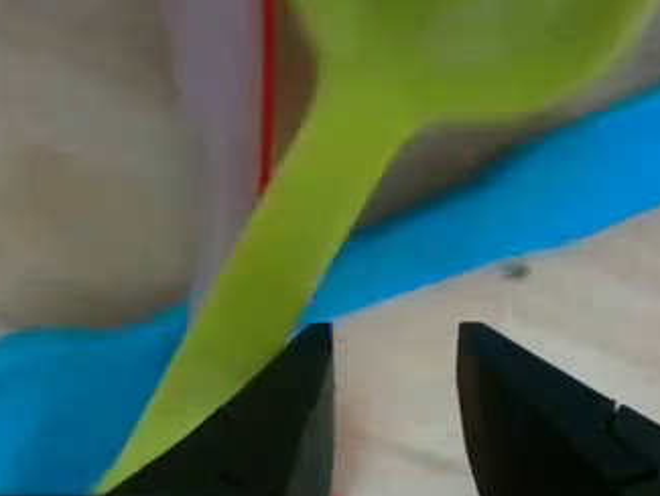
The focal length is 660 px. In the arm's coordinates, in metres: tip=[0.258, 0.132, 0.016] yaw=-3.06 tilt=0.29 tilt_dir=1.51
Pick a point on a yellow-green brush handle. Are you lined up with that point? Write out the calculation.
Yellow-green brush handle: pixel (350, 190)
Where the gripper would land: (409, 294)
Gap right in the image: about -0.011 m
Gap up in the image: about 0.027 m
Image right, in the arm's axes = (cos(yaw), sin(yaw)) = (cos(-3.06), sin(-3.06)) = (-0.997, -0.082)
Image up, in the arm's axes = (-sin(yaw), cos(yaw)) = (0.082, -0.997)
Move = gap right * image right + gap up * image up = -0.011 * (-0.997, -0.082) + 0.027 * (0.082, -0.997) = (0.013, -0.026) m
New position = tip + move = (0.258, 0.132) + (0.013, -0.026) = (0.271, 0.106) m
Length of the move = sqrt(0.013^2 + (-0.026)^2) = 0.029 m
Lined up (within 0.02 m)? 0.029 >= 0.02, so no
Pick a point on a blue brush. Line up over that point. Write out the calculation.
Blue brush: pixel (654, 108)
Where the gripper would land: (409, 294)
Gap right in the image: about 0.037 m
Gap up in the image: about 0.035 m
Image right, in the arm's axes = (cos(yaw), sin(yaw)) = (cos(-3.06), sin(-3.06)) = (-0.997, -0.082)
Image up, in the arm's axes = (-sin(yaw), cos(yaw)) = (0.082, -0.997)
Move = gap right * image right + gap up * image up = 0.037 * (-0.997, -0.082) + 0.035 * (0.082, -0.997) = (-0.034, -0.038) m
New position = tip + move = (0.258, 0.132) + (-0.034, -0.038) = (0.224, 0.094) m
Length of the move = sqrt((-0.034)^2 + (-0.038)^2) = 0.051 m
Lined up already (within 0.02 m)? 0.051 >= 0.02, so no
